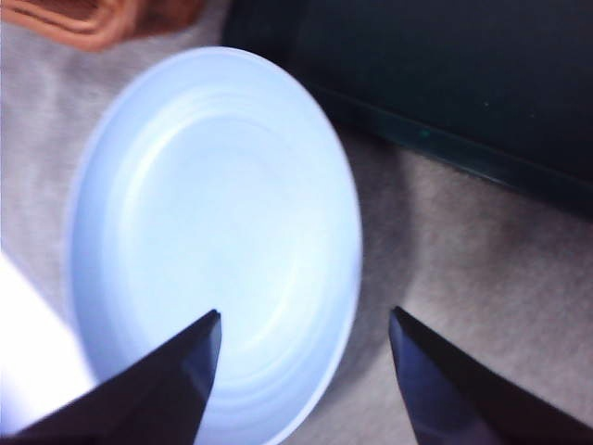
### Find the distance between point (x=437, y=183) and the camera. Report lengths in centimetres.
Approximately 16.5 centimetres.

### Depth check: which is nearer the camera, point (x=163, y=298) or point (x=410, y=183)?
It's point (x=410, y=183).

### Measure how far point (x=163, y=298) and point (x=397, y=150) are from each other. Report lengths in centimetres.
15.6 centimetres or so.

